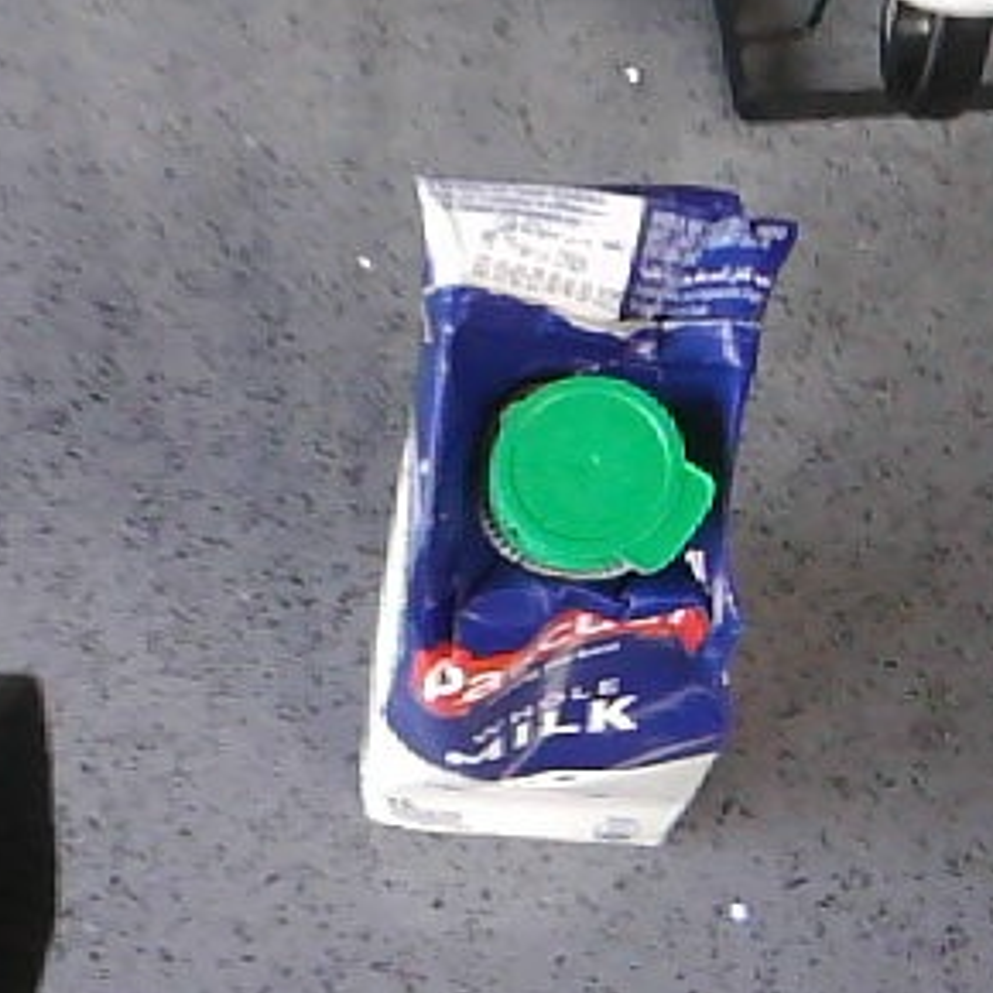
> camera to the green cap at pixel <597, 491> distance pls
27.2 cm
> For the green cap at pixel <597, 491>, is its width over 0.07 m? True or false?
False
